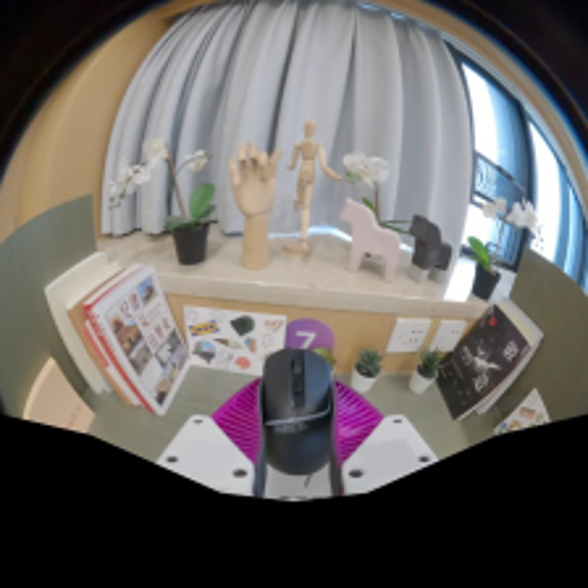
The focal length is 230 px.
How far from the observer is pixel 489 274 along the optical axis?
15.89 inches

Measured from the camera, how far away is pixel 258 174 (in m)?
0.368

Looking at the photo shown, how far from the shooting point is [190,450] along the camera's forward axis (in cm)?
7.0

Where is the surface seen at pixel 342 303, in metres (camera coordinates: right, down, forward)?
(0.086, 0.018, 0.407)

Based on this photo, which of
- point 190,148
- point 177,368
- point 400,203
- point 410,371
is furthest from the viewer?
point 400,203

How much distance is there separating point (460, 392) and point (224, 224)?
775mm

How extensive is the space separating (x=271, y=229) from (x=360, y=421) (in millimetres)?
634

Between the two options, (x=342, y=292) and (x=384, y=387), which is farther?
(x=384, y=387)

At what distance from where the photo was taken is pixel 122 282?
0.303m

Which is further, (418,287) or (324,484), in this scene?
(418,287)

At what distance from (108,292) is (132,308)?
0.052 m

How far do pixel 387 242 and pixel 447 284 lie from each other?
8.89 inches

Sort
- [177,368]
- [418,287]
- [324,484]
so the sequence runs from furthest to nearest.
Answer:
[418,287] → [177,368] → [324,484]

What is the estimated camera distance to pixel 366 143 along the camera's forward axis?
599 mm

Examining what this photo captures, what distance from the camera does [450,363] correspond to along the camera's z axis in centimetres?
44.7

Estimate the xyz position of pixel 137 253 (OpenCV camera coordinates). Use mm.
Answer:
(-408, -104, 490)

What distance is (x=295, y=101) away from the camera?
51.1 cm

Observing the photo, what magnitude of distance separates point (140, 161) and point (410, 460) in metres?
0.963

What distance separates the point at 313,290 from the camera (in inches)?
15.63

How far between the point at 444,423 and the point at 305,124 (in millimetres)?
714

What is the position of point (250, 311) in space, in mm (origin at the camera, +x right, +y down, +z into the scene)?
(-81, 33, 420)

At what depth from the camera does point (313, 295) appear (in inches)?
15.81

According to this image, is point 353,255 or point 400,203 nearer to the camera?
point 353,255
